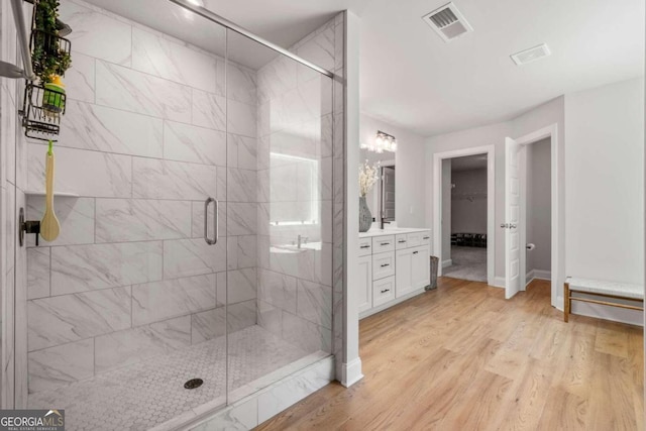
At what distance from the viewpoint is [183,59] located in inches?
83.9

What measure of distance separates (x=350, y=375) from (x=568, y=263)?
3.03m

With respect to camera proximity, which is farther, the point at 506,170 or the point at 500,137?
the point at 500,137

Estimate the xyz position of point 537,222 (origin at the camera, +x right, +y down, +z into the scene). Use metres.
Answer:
(3.74, 0.12, 5.11)

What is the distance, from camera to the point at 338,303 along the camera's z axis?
80.0 inches

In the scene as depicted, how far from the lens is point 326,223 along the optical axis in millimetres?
2119

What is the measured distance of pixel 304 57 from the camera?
7.50ft

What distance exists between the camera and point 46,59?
1.14 m

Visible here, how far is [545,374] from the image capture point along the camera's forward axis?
2047 millimetres

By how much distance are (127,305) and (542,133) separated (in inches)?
187

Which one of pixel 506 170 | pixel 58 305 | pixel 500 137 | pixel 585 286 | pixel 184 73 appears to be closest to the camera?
pixel 58 305

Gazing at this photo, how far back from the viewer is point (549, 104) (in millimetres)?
3602

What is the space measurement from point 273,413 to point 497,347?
1925 millimetres

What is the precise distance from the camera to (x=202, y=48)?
6.87 feet

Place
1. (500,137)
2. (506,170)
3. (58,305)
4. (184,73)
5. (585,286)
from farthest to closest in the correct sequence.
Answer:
(500,137) > (506,170) > (585,286) > (184,73) > (58,305)

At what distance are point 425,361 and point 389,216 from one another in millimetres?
2328

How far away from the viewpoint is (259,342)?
2.17m

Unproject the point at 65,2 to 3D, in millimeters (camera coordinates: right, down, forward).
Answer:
(-1563, -1291, 1773)

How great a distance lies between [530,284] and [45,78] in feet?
19.2

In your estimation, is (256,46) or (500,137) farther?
(500,137)

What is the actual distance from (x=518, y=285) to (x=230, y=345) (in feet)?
13.5

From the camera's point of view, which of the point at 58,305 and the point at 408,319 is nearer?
the point at 58,305

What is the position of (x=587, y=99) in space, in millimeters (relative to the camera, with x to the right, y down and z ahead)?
(2930, -1284, 3236)
